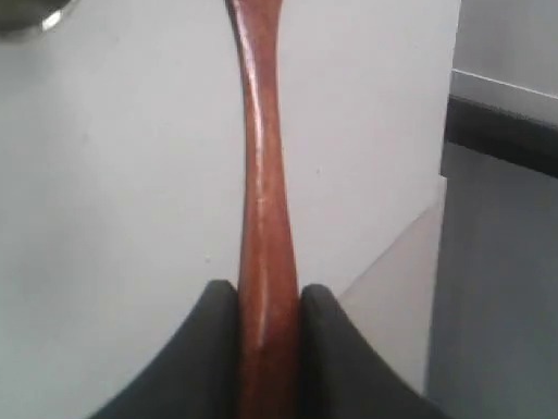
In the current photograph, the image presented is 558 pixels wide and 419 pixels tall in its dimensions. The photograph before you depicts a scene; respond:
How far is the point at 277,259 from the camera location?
0.106m

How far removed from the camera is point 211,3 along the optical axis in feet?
1.078

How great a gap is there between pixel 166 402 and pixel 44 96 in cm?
23.6

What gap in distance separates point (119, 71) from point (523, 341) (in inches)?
37.14

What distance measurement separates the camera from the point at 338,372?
0.273 feet

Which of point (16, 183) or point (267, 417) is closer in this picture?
point (267, 417)

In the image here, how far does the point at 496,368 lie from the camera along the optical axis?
1.052 meters

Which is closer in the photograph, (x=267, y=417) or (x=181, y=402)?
(x=181, y=402)

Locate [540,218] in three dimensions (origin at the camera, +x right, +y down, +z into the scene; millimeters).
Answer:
(458, 15, 956)

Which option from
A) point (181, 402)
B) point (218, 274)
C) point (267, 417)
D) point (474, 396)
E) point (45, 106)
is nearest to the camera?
point (181, 402)

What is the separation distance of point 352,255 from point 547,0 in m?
0.596

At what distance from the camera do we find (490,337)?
1.046 m

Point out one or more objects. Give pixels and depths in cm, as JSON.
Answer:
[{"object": "spoon", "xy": [261, 181], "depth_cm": 10.9}, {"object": "white table", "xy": [89, 181], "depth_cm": 30.7}]

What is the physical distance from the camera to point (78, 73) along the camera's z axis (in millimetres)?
278

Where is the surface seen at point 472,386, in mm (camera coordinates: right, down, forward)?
(387, 355, 1095)

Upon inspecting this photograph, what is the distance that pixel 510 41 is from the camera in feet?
3.075

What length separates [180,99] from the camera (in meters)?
0.335

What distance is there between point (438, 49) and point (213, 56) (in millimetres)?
331
